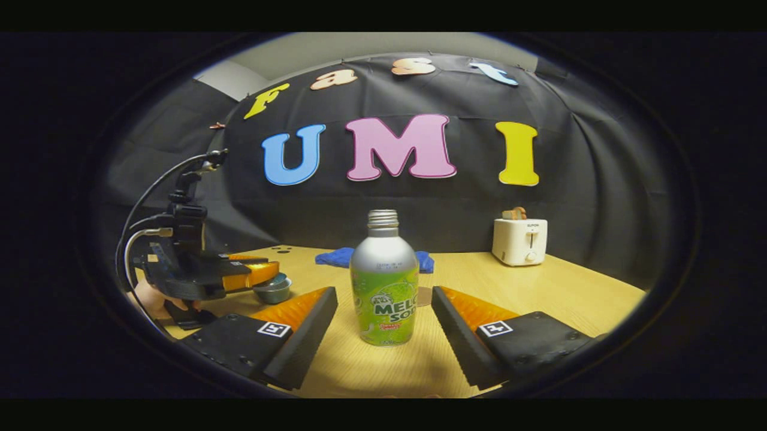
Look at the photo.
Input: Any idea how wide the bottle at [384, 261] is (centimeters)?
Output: about 6.3 centimeters
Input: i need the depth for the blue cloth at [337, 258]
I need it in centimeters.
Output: about 57.5 centimeters
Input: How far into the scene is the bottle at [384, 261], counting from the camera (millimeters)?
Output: about 165 millimeters
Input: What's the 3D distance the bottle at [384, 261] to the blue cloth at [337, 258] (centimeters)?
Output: about 44.6 centimeters
